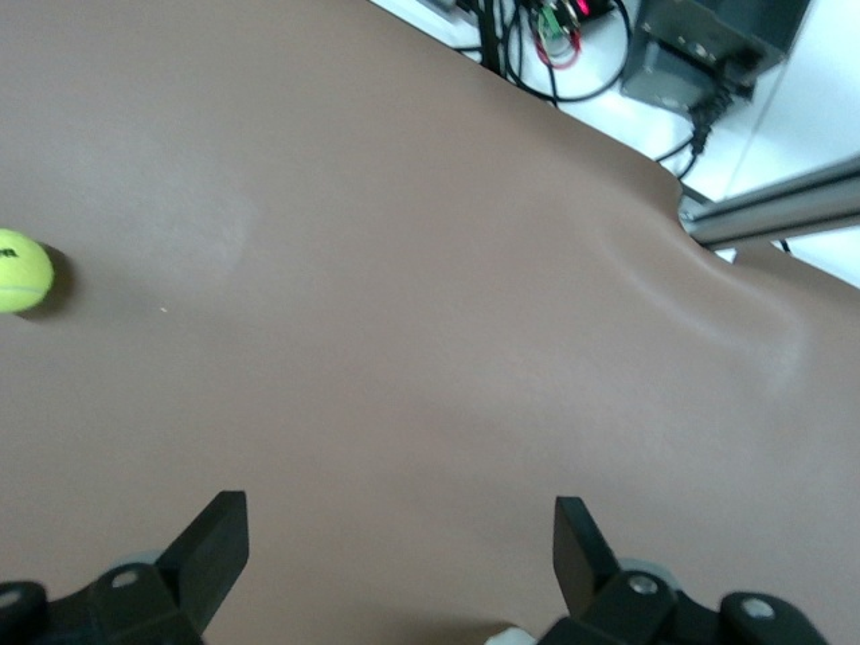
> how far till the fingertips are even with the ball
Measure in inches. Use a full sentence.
To be level with the ball, the gripper must still advance 10.4 inches.
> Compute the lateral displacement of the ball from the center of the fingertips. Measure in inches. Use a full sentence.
The left/right displacement of the ball relative to the tool tip is 12.7 inches to the left.
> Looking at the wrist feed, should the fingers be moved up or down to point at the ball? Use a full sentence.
Going by the hand-eye camera, the hand must shift toward the ball up.
